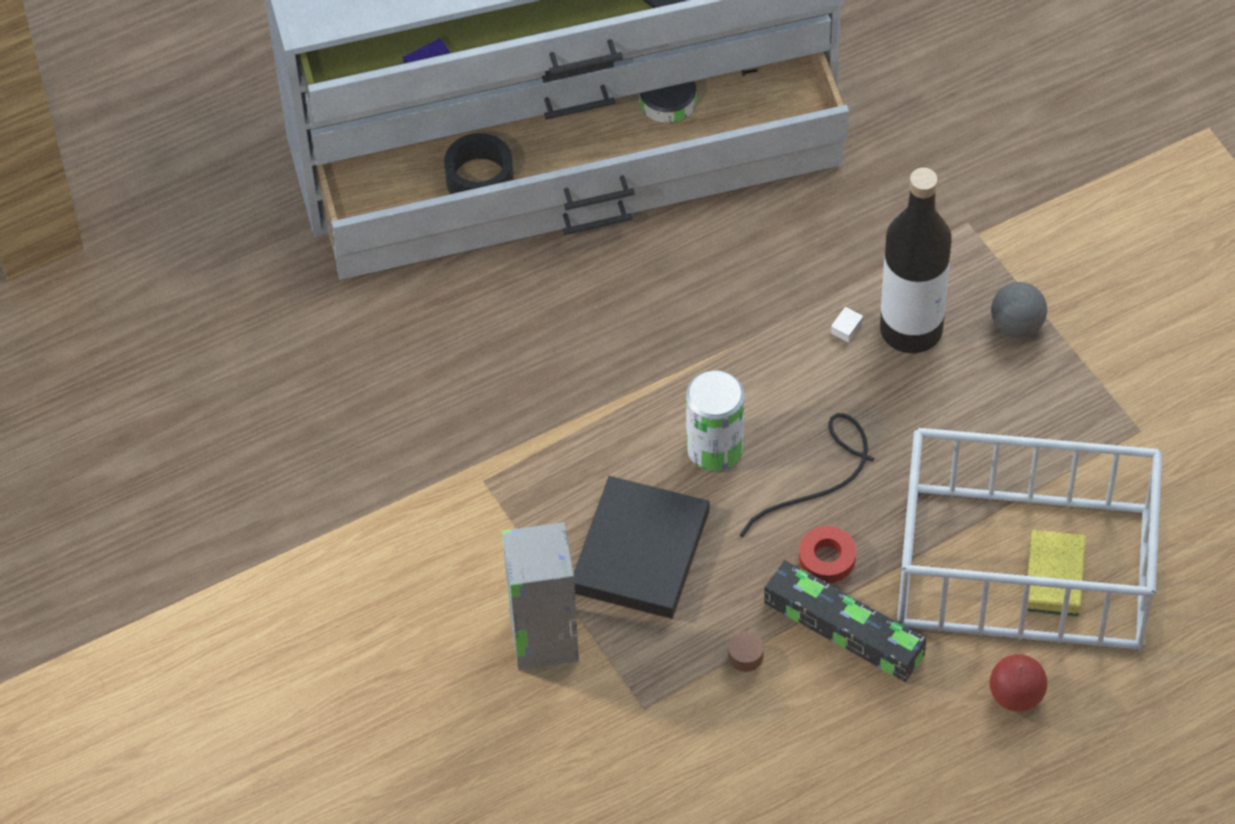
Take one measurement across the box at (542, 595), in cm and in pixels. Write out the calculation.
Real size ≈ 7.2 cm
Edge pixels: (509, 599), (574, 592)
Size in the image = √((574 - 509)² + (599 - 592)²) = 65 px
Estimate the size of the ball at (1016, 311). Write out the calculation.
Real size ≈ 6.5 cm
Edge pixels: (999, 329), (1038, 290)
Size in the image = √((1038 - 999)² + (329 - 290)²) = 55 px
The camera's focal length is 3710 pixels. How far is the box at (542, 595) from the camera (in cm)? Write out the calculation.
Depth = focal length · real size / size in the image = 3710 · 7.2 / 65 = 411.0 cm
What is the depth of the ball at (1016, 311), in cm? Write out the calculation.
Depth = focal length · real size / size in the image = 3710 · 6.5 / 55 = 438.5 cm
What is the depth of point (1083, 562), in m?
4.229
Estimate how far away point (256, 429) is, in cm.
531.9
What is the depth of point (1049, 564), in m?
4.227
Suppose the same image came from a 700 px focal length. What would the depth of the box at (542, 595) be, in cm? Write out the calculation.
Depth = focal length · real size / size in the image = 700 · 7.2 / 65 = 77.5 cm
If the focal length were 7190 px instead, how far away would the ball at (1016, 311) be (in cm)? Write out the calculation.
Depth = focal length · real size / size in the image = 7190 · 6.5 / 55 = 849.7 cm
